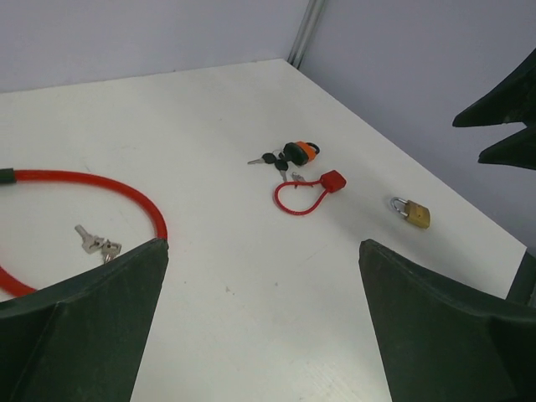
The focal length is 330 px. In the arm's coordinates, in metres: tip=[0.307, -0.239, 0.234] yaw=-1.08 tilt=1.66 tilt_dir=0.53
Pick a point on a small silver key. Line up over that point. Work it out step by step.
Small silver key: pixel (92, 243)
Spot straight below the gripper: (190, 388)
Offset right in the image: about -0.132 m
Offset up in the image: about 0.132 m
Image right, in the arm's axes = (cos(yaw), sin(yaw)) = (cos(-1.08), sin(-1.08)) = (0.471, -0.882)
Image up, in the arm's axes = (-sin(yaw), cos(yaw)) = (0.882, 0.471)
Move = offset right * image right + offset up * image up = -0.132 * (0.471, -0.882) + 0.132 * (0.882, 0.471) = (0.054, 0.179) m
Goal = tip + move = (0.307, -0.239) + (0.054, 0.179) = (0.361, -0.060) m
Distance to move = sqrt(0.054^2 + 0.179^2) = 0.187 m
Already lined up (within 0.02 m)? 0.187 >= 0.02, so no
